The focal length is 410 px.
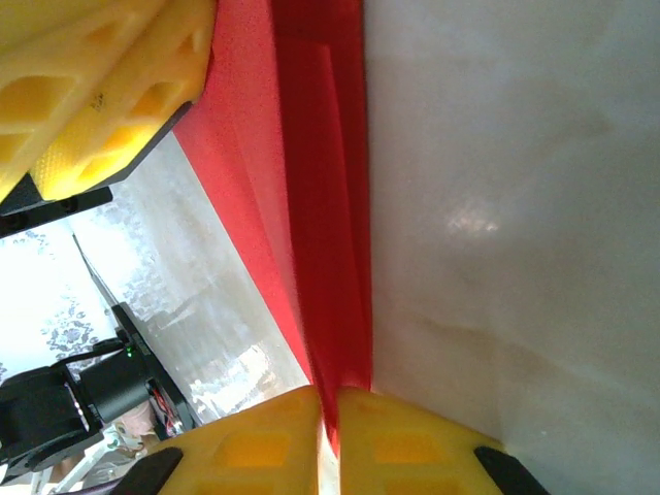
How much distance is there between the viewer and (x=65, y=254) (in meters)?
0.639

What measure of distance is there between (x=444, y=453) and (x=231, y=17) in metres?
0.076

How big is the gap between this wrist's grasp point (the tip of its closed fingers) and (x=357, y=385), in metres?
0.012

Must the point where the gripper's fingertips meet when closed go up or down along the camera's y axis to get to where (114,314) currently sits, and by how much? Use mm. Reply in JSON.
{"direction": "down", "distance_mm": 40}

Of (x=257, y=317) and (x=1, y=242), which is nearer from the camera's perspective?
(x=257, y=317)

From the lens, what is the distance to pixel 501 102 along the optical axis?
42mm

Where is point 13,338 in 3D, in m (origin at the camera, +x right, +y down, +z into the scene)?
(-0.500, 0.137, 0.634)

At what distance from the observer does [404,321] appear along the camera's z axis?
0.231ft

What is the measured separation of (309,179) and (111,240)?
30.9cm

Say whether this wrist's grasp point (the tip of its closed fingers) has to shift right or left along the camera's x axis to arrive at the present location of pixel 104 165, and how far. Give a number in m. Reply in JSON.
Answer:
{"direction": "left", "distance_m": 0.051}

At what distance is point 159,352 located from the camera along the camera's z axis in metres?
0.380

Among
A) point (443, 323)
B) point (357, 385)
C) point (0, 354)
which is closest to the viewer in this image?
point (443, 323)

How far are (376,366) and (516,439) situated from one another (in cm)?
3.0

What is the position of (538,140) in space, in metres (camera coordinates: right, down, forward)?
(0.021, -0.011, 0.041)

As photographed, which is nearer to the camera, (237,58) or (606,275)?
(606,275)

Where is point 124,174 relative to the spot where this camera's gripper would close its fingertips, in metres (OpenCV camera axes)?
(-0.053, -0.055, 0.010)

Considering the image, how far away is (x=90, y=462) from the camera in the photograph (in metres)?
0.623

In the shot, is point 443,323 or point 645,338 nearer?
point 645,338

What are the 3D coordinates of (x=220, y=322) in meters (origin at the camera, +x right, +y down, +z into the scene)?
(-0.045, 0.029, 0.165)

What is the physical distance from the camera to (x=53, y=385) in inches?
15.23

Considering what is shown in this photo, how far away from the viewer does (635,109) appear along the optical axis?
0.034m

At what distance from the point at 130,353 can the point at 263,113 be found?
44.2 cm

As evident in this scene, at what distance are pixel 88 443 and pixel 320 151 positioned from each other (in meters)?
0.455

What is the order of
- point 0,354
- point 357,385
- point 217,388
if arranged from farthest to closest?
point 0,354, point 217,388, point 357,385

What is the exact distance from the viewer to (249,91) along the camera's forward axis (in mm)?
66

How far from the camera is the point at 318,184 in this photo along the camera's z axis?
0.213 feet

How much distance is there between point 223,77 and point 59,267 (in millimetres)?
704
